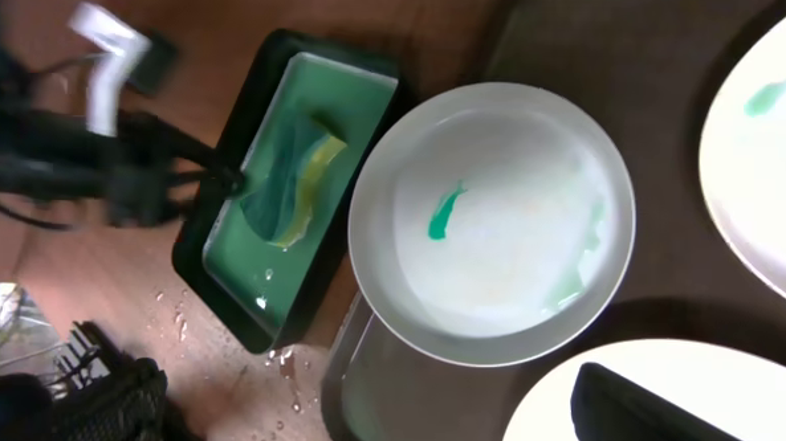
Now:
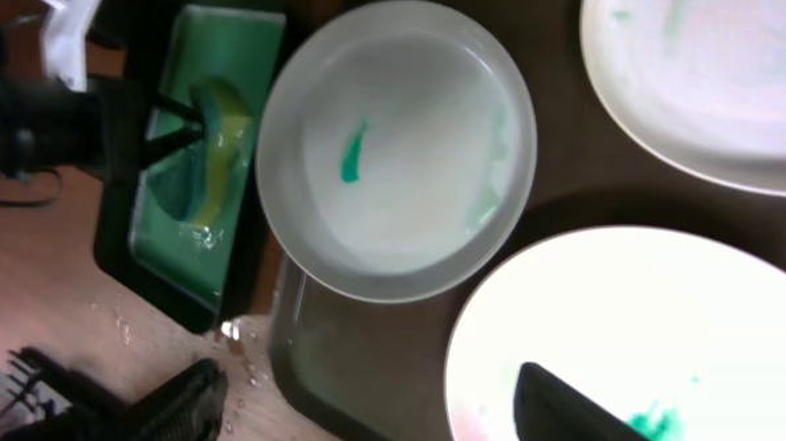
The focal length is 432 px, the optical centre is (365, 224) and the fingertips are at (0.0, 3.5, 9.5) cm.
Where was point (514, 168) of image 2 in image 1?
[604, 260]
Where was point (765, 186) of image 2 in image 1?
out of view
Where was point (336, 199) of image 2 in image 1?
[418, 252]
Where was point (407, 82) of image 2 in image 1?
[509, 158]
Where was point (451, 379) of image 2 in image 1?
out of view
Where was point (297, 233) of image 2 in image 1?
[375, 275]
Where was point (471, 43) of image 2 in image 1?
[580, 134]
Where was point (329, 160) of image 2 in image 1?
[419, 215]
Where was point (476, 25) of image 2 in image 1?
[589, 120]
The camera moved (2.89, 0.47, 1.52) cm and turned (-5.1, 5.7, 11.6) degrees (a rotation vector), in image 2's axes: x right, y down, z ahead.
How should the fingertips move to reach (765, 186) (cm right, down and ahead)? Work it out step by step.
Same point in image 1: out of view, so can't triangulate
Depth ~ 19.2 cm
Right of the camera ~ 18.0 cm
Down from the camera ~ -1.7 cm
From the fingertips = (right, down, depth) - fingertips = (18.0, -1.7, 19.2) - (0.0, 3.5, 9.5) = (18.0, -5.2, 9.7) cm
Is that point where the fingertips would close? no
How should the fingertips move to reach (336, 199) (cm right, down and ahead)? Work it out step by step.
Same point in image 1: (418, 252)
Lens distortion: small
With the camera's turn undone = (418, 252) rotated by (5.1, -5.7, -11.6) degrees = (376, 207)
Disparity in x = 376 - 336 = 40 px
Pixels from centre = 376 - 365 = 11 px
Depth = (focal length * move right - pixels from centre * move ahead) / disparity = (432 * 2.89 - 11 * 1.52) / 40 = (1248.48 - 16.72) / 40 = 1231.76 / 40 = 30.8 cm
Right of the camera = (x - centre x) * depth / focal length = (336 - 365) * 30.8 / 432 = -2.1 cm
Down from the camera = (y - centre y) * depth / focal length = (199 - 224) * 30.8 / 432 = -1.8 cm
From the fingertips = (right, down, depth) - fingertips = (-2.1, -1.8, 30.8) - (0.0, 3.5, 9.5) = (-2.1, -5.3, 21.3) cm
Is that point where the fingertips would close? no
